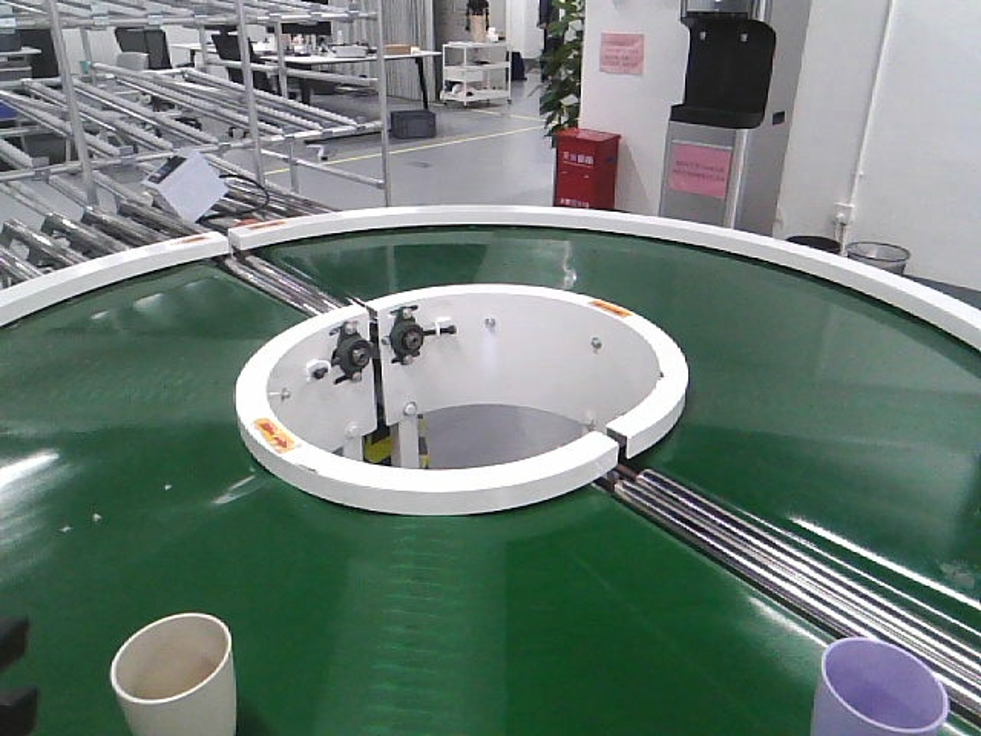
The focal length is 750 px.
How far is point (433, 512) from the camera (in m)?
0.816
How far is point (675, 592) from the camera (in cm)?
73.3
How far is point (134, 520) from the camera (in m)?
0.840
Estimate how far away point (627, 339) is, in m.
1.207
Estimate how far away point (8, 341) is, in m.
1.253
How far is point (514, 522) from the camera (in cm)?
82.8
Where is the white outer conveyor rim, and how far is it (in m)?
(566, 224), 1.795 m
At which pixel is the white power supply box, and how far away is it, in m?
(190, 183), 2.005 m
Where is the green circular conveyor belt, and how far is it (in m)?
(826, 400), 1.080 m
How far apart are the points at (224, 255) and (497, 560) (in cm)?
113.8
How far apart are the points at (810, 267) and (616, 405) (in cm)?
55.9
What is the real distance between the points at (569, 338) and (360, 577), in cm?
67.6
